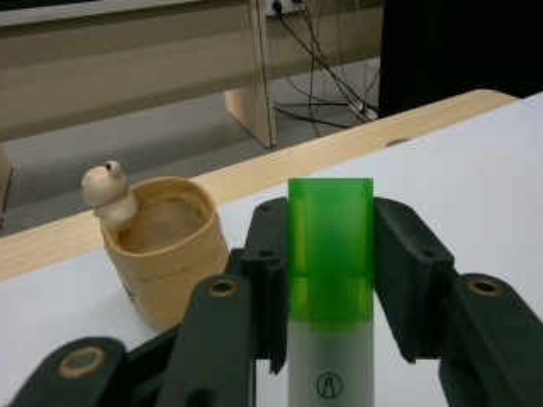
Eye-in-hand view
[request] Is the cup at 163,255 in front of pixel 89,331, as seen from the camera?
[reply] yes
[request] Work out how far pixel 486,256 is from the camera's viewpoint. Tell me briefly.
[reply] Depth: 276 millimeters.
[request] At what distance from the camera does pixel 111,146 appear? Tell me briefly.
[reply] Roughly 2020 millimeters.
